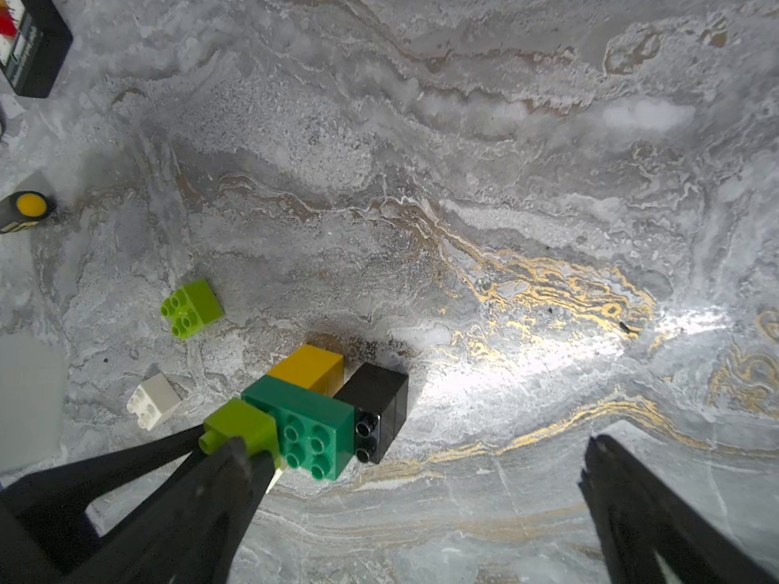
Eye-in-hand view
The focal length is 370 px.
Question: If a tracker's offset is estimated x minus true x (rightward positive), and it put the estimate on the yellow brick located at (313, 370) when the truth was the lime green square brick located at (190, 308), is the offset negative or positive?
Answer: positive

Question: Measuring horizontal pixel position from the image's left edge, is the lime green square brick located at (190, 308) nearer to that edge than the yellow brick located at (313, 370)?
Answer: yes

